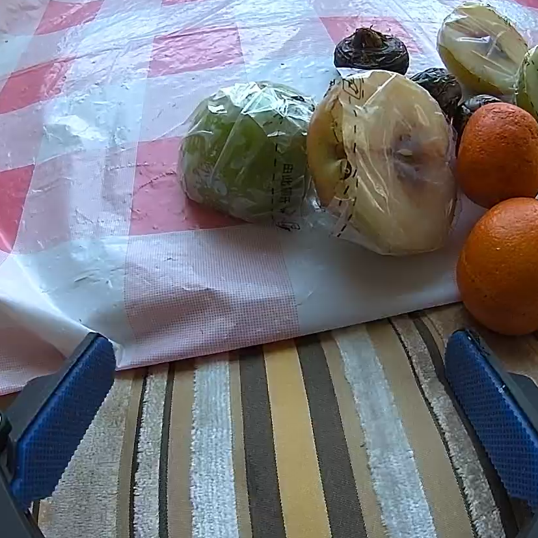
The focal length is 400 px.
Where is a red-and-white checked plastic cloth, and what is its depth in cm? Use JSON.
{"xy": [47, 25], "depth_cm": 27.0}
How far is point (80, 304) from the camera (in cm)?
12.7
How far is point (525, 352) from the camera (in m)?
0.106
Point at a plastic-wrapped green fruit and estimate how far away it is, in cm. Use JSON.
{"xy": [242, 151], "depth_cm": 13.3}
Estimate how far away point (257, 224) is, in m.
0.149
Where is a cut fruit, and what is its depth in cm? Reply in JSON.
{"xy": [380, 134], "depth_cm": 11.7}
